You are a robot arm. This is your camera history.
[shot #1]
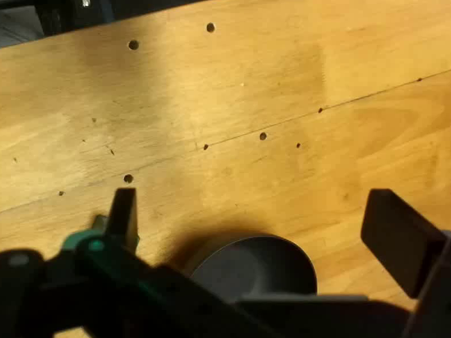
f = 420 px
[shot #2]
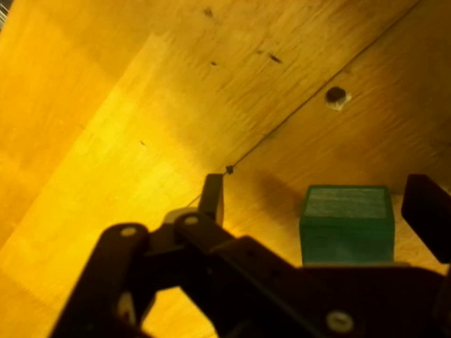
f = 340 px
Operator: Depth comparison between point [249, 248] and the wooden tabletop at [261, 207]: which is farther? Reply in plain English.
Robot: Comparing how far point [249, 248] and the wooden tabletop at [261, 207] are from the camera, the farther is the wooden tabletop at [261, 207].
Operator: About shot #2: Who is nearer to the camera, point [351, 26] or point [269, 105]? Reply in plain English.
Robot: Comparing point [351, 26] with point [269, 105], the nearer to the camera is point [351, 26].
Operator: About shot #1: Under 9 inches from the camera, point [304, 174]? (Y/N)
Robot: N
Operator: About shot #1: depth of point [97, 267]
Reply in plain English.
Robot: Along the camera's viewing axis, point [97, 267] is 4.0 inches out.
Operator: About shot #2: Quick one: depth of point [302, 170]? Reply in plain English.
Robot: Measured from the camera, point [302, 170] is 7.5 inches away.
